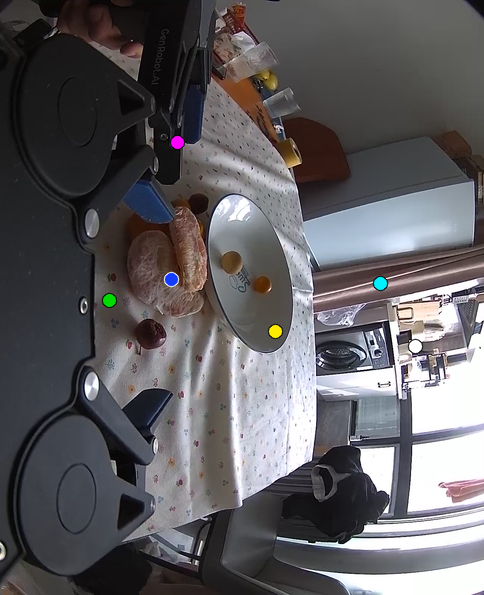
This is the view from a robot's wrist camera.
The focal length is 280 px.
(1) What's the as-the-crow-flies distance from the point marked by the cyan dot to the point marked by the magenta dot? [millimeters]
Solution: They're about 1345 millimeters apart.
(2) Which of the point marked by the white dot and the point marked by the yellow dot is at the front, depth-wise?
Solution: Pretty sure it's the point marked by the yellow dot.
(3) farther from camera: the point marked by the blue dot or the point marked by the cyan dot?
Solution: The point marked by the cyan dot, by depth.
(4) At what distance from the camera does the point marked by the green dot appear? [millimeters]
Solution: Around 203 millimeters.
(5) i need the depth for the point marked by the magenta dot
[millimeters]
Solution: I'd say 150 millimeters.
